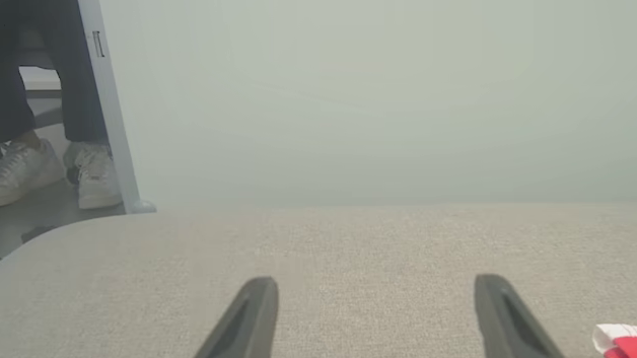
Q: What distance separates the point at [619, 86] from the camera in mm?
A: 776 mm.
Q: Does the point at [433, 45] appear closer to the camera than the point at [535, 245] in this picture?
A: no
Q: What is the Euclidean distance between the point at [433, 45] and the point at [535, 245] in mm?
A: It's about 448 mm.
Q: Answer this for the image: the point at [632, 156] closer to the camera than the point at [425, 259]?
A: no
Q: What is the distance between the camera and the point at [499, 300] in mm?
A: I'd estimate 90 mm.
